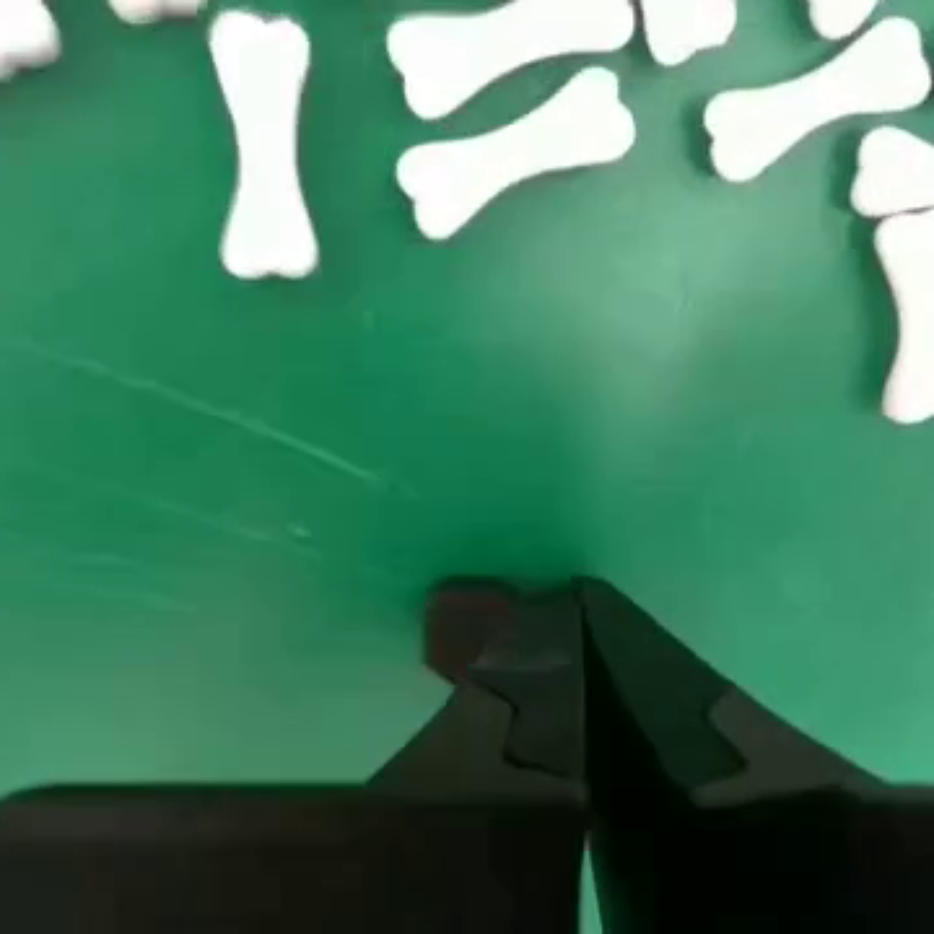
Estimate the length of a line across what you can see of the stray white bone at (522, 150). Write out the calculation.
Actual size ≈ 2.4 cm
Edge pixels: (414, 199), (624, 104)
Size in the image = √((624 − 414)² + (199 − 104)²) = 230 px
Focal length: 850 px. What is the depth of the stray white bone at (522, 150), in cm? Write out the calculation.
Distance = focal length × actual size / size in the image = 850 × 2.4 / 230 = 8.9 cm
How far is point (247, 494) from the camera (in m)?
0.099
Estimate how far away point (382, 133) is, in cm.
8.9
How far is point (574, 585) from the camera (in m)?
0.103
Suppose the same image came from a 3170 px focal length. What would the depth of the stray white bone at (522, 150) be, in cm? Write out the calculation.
Distance = focal length × actual size / size in the image = 3170 × 2.4 / 230 = 33.1 cm
